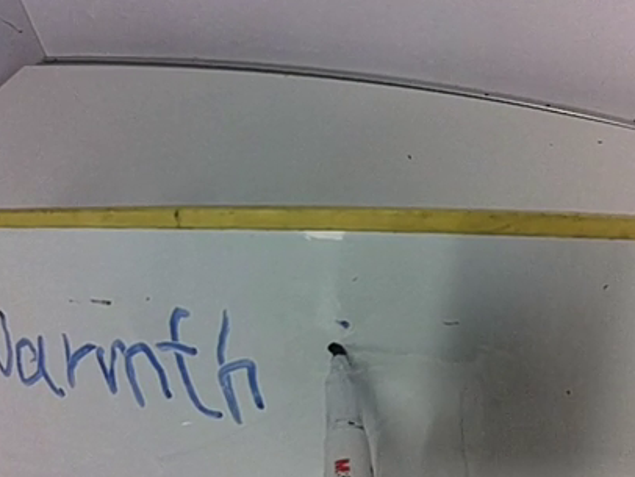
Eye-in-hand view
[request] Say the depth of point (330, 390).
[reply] 13.1 cm
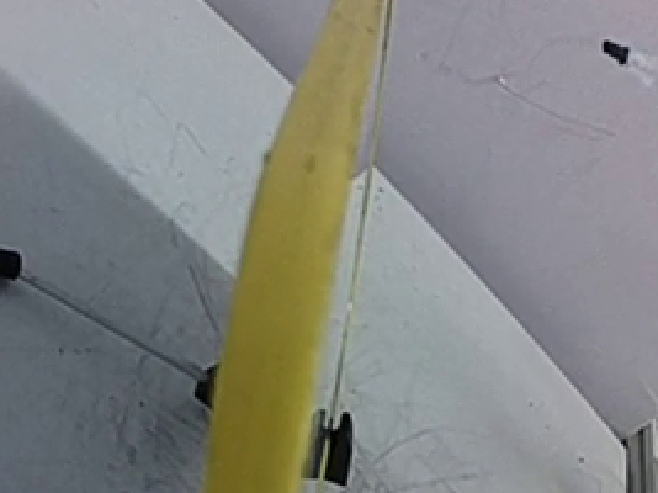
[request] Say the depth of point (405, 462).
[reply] 41.0 cm
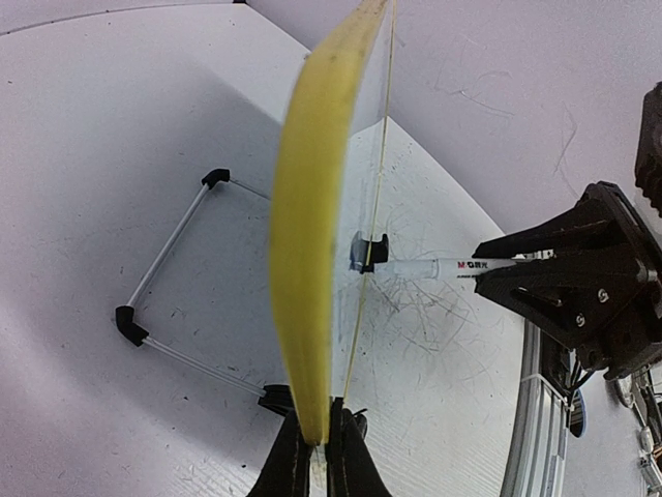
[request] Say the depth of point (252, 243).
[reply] 27.1 cm
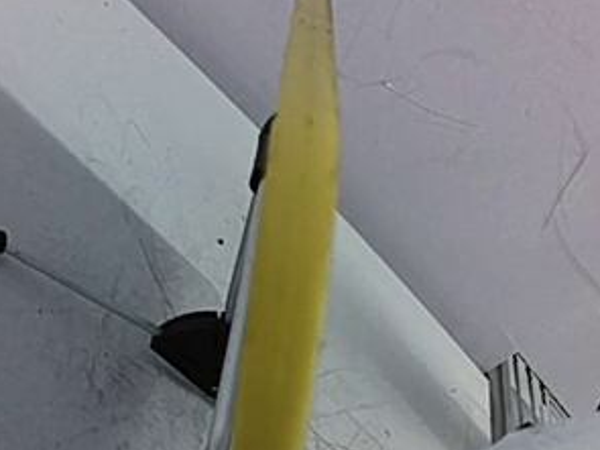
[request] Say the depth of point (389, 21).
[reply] 61.4 cm
